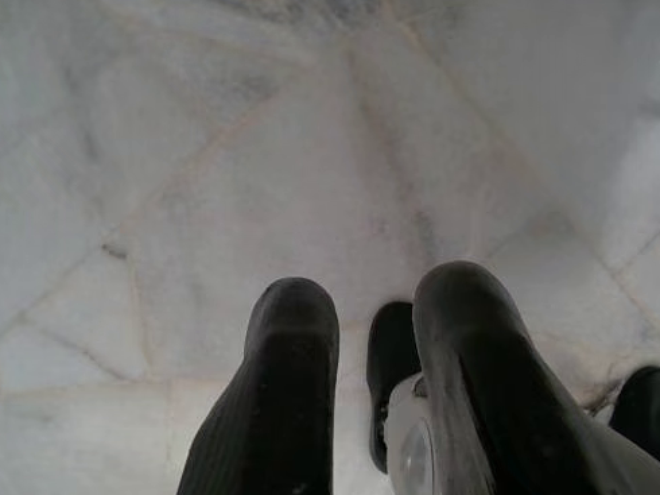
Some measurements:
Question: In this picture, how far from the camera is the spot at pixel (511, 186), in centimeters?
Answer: 65 centimeters

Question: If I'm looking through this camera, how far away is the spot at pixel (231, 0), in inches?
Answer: 26 inches

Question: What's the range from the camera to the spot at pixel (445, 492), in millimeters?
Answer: 87 millimeters

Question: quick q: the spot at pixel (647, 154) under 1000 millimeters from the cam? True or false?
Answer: True

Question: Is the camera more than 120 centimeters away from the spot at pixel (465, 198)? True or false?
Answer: False

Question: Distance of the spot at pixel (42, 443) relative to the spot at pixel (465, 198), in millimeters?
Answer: 582 millimeters

